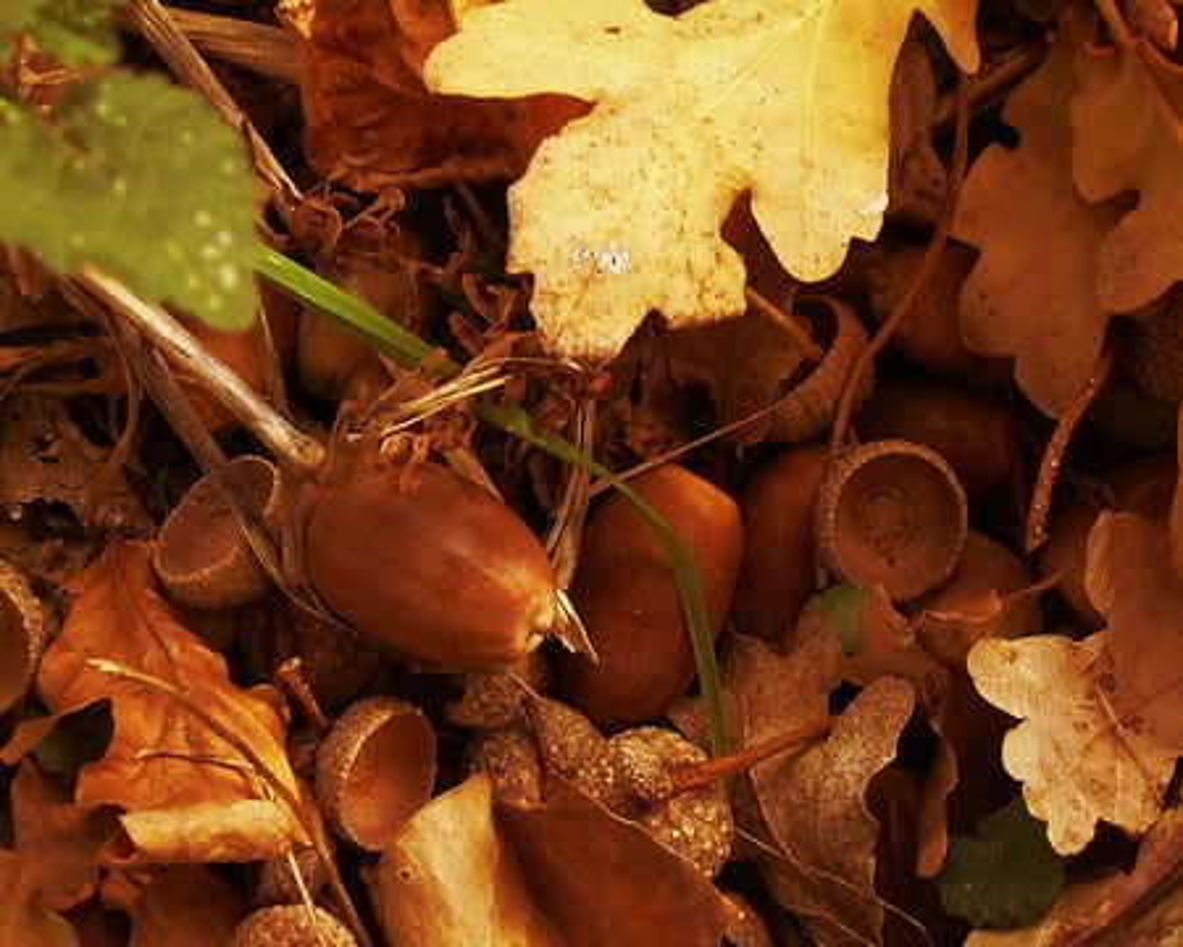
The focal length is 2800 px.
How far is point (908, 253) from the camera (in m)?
0.288
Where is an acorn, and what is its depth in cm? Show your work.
Pixel: (648, 595)
Endpoints: (600, 724), (690, 472)
Size in pixels = sqrt((690 - 600)**2 + (724 - 472)**2) = 268 px
Actual size ~ 2.7 cm
Depth = focal length * actual size / size in pixels = 2800 * 2.7 / 268 = 28.2 cm
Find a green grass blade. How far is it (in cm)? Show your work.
Pixel: (532, 435)
Endpoints: (269, 251), (726, 729)
Size in pixels = sqrt((726 - 269)**2 + (729 - 251)**2) = 661 px
Actual size ~ 6.2 cm
Depth = focal length * actual size / size in pixels = 2800 * 6.2 / 661 = 26.3 cm
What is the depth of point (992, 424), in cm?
28.9
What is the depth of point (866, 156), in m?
0.264
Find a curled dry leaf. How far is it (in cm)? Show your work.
Pixel: (1018, 245)
Endpoints: (1044, 411), (1058, 38)
Size in pixels = sqrt((1058 - 1044)**2 + (411 - 38)**2) = 373 px
Actual size ~ 3.7 cm
Depth = focal length * actual size / size in pixels = 2800 * 3.7 / 373 = 27.8 cm
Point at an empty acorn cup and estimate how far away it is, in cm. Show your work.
Pixel: (892, 519)
Endpoints: (866, 443), (918, 595)
Size in pixels = sqrt((918 - 866)**2 + (595 - 443)**2) = 161 px
Actual size ~ 1.7 cm
Depth = focal length * actual size / size in pixels = 2800 * 1.7 / 161 = 29.6 cm
